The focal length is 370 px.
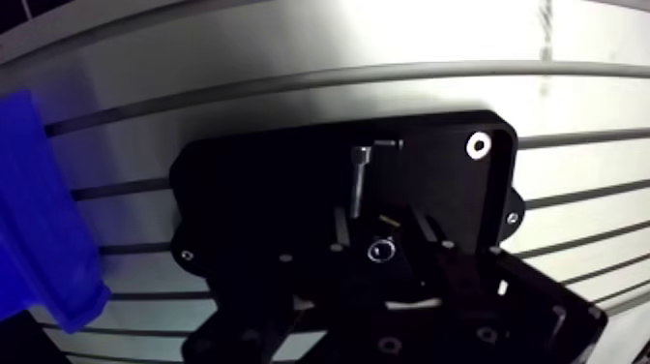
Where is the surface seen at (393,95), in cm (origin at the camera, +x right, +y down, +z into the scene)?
(4.5, -4.9, 19.6)

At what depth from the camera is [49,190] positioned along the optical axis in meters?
0.199

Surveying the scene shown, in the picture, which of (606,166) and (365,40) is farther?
(606,166)

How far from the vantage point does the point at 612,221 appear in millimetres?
246

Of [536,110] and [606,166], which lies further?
[606,166]

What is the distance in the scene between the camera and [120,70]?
0.602ft

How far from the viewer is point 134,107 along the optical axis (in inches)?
7.85

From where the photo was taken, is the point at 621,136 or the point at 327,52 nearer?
the point at 327,52

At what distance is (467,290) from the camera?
3.99 inches

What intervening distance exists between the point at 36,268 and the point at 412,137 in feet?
0.776

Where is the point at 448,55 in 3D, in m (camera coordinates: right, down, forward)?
(0.074, -0.070, 0.183)

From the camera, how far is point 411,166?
8.37 inches

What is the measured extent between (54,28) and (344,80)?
0.177 metres

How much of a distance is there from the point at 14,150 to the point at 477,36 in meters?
0.273

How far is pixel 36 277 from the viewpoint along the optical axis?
0.564 ft

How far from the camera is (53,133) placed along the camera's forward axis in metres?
0.203

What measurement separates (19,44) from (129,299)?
21.8 cm
